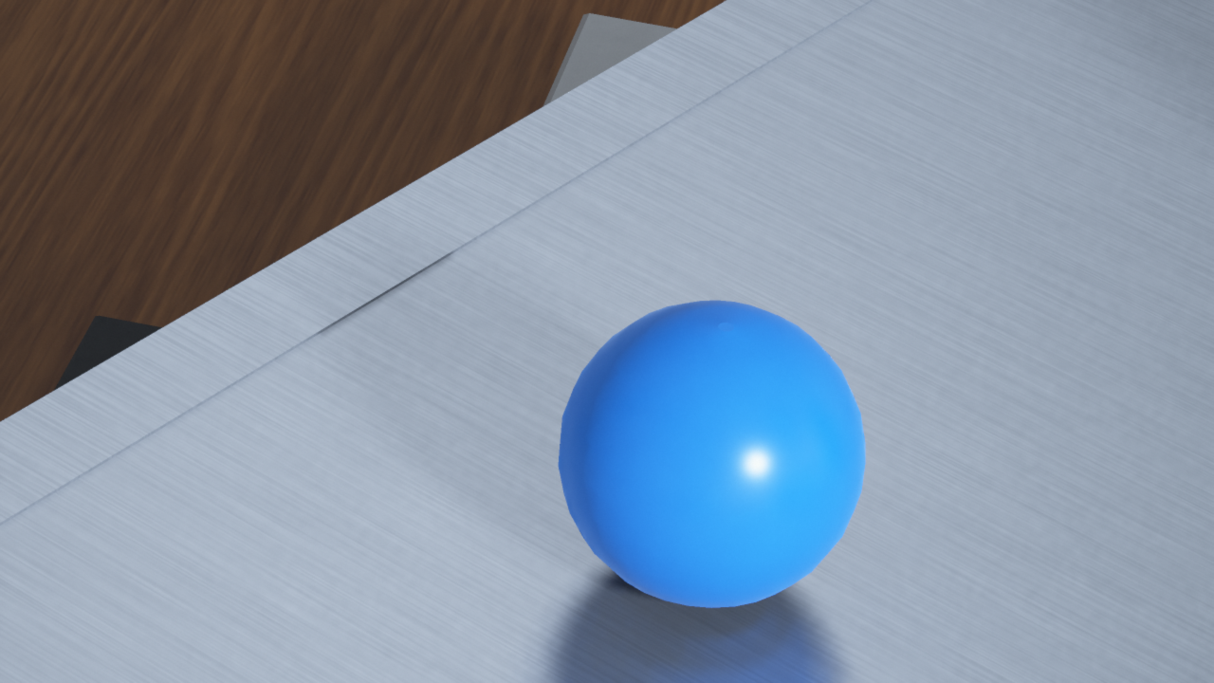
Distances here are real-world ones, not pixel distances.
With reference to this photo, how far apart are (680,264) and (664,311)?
8.3cm

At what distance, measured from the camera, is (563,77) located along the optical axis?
2.554 m

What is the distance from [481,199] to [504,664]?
0.117m

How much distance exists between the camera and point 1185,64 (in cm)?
79.5

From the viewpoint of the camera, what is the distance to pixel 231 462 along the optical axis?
68.0cm

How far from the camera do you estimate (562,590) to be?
661mm

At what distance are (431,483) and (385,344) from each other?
35 mm

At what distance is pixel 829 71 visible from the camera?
0.784m

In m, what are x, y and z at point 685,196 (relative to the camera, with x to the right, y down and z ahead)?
(0.012, -0.023, 0.748)

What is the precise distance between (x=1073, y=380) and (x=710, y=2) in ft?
8.186

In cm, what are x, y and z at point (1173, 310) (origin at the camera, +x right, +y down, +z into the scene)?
(8.8, -0.5, 73.2)

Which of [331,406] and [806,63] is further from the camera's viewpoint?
[806,63]

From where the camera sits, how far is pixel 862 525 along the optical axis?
679mm

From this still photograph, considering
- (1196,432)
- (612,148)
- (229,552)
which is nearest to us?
(229,552)

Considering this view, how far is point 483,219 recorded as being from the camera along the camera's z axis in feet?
2.419

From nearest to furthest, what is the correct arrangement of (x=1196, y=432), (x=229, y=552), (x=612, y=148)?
(x=229, y=552) → (x=1196, y=432) → (x=612, y=148)

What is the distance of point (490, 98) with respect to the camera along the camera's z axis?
120.98 inches

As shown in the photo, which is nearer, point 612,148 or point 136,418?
point 136,418

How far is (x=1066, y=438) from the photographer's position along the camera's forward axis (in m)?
0.701

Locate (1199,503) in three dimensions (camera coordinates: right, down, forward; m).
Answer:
(0.087, 0.024, 0.690)

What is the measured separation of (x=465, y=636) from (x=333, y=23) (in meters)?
2.503

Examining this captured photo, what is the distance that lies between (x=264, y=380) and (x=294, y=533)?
38mm

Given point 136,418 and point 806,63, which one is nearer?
point 136,418
